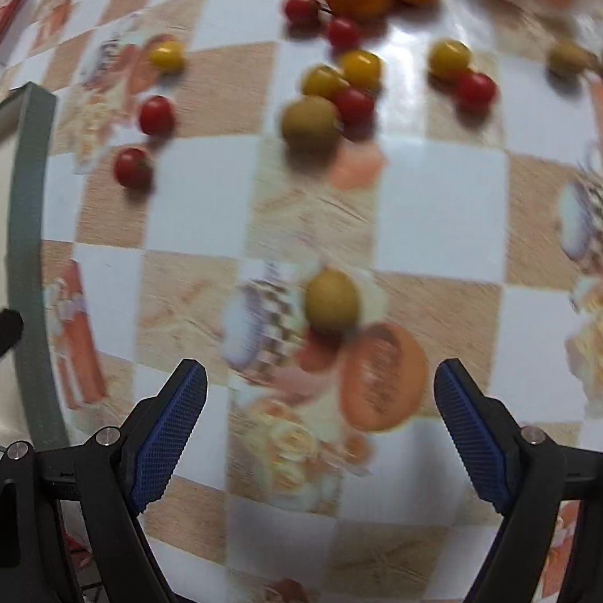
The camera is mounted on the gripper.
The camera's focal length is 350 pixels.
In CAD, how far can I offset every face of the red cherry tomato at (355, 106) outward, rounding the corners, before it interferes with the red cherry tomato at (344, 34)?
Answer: 1.3 in
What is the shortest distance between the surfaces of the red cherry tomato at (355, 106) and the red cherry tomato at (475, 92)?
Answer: 1.7 in
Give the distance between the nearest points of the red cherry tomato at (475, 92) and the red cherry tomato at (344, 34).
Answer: 2.2 in
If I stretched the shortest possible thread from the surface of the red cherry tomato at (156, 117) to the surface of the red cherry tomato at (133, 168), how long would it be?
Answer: 0.5 in
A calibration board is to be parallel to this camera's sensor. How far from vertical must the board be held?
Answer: 77°
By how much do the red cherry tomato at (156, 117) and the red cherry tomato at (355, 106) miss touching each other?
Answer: 3.7 in
